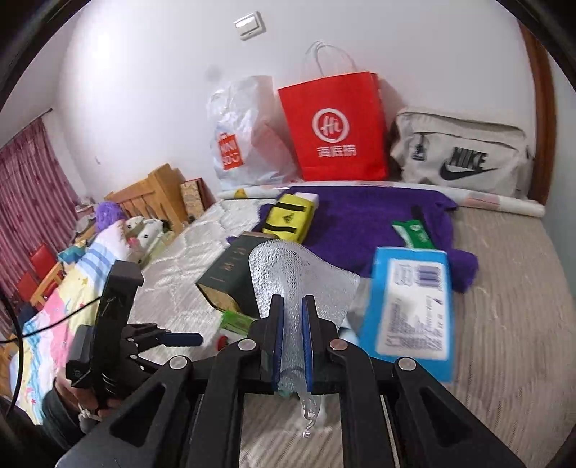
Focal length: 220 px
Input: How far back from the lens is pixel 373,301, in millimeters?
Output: 199
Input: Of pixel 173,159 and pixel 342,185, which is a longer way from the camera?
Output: pixel 173,159
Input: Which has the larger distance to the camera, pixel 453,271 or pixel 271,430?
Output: pixel 453,271
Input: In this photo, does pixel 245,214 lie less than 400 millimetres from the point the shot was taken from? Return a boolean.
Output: False
